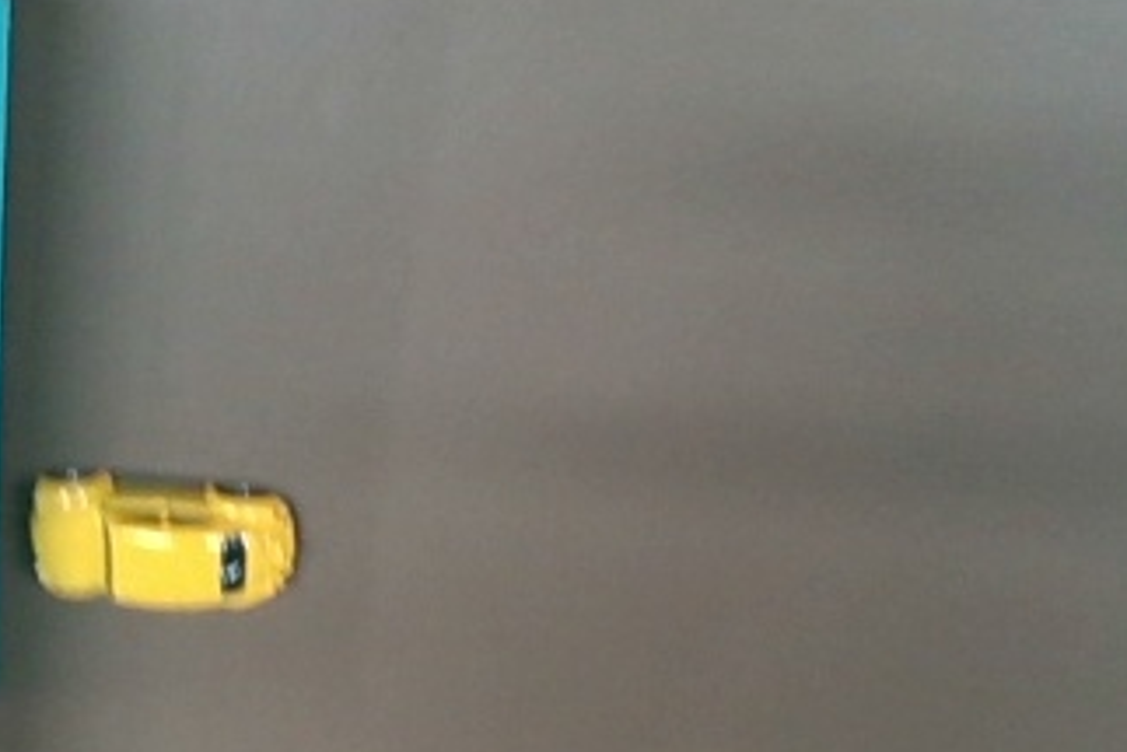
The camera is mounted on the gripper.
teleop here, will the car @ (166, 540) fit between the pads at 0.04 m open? no
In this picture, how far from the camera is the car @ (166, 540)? 53.1 cm from the camera.
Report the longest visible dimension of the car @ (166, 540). That's around 10.7 cm.
